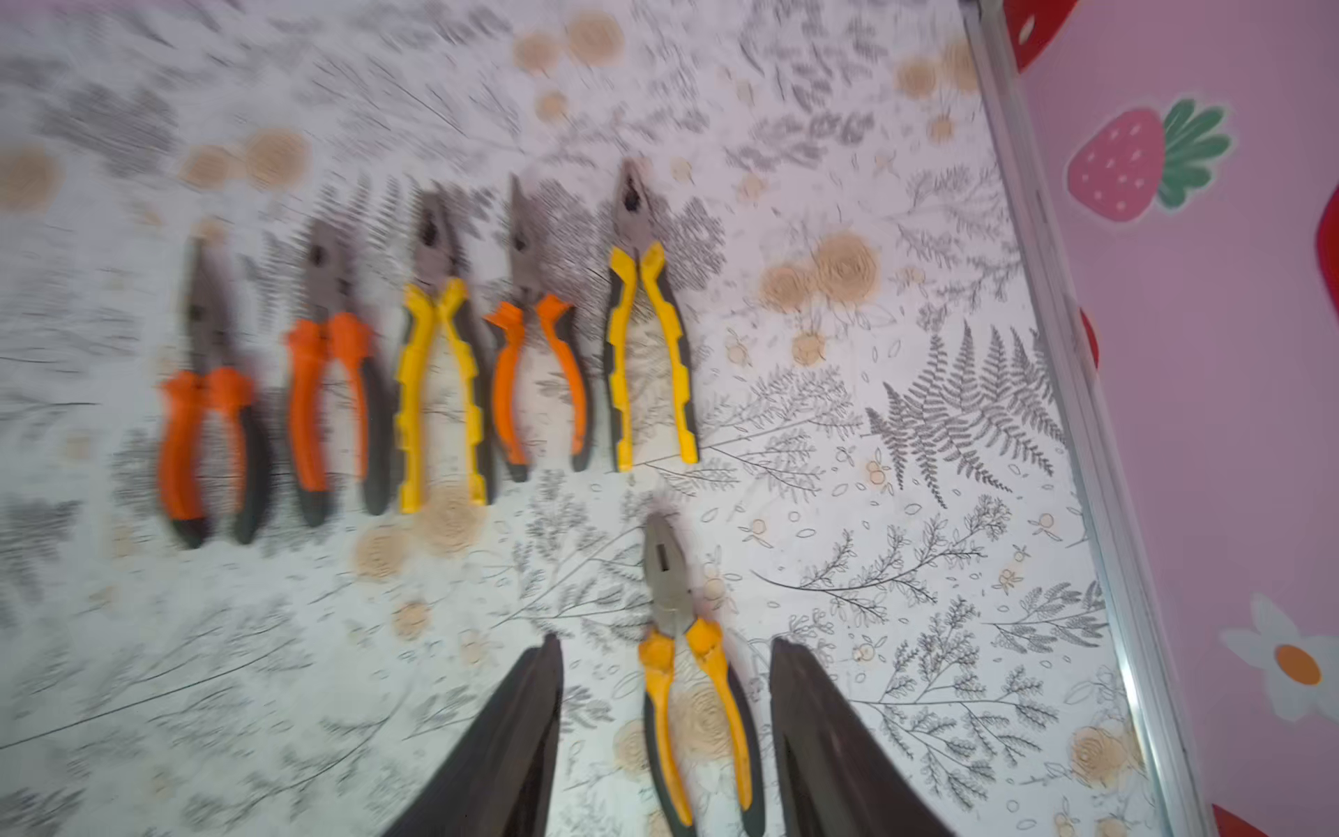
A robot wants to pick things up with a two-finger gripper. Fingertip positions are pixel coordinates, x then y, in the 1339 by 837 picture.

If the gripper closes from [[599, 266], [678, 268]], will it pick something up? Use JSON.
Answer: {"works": true}

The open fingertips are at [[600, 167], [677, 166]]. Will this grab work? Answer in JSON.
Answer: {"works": false, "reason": "slips"}

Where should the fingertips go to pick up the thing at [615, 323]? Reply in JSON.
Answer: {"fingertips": [[593, 294], [706, 356]]}

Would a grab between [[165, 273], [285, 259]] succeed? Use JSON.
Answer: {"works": false, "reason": "off_balance"}

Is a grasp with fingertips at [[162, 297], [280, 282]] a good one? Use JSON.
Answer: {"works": false, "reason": "off_balance"}

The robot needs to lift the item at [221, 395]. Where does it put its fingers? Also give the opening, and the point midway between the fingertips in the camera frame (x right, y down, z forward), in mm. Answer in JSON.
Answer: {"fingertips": [[140, 451], [283, 372]], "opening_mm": 84, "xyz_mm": [-250, 1, 263]}

